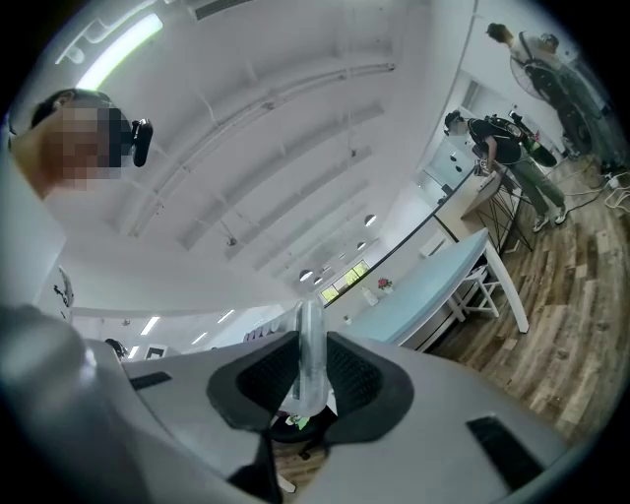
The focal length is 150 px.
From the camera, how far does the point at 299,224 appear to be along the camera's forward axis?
471.7 cm

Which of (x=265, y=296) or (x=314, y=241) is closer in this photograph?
(x=265, y=296)

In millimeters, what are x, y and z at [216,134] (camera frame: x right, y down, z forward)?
(-1236, -1559, 1361)

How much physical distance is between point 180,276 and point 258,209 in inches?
86.03

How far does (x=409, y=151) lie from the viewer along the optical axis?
2877 mm

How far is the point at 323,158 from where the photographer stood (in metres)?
3.223

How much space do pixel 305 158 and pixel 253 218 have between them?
1.846 meters

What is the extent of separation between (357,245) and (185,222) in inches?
281.18

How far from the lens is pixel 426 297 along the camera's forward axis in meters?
0.550

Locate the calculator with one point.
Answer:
[309,359]

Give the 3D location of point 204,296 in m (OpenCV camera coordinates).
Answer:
(-2.214, 0.802, 2.566)

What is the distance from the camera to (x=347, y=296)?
1327mm

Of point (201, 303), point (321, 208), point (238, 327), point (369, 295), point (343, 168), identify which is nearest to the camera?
point (369, 295)

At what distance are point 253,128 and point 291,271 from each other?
17.707ft

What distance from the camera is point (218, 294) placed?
9.751 ft

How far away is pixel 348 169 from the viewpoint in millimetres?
3958

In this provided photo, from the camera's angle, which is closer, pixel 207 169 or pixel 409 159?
pixel 207 169

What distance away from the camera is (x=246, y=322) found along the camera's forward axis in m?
5.474
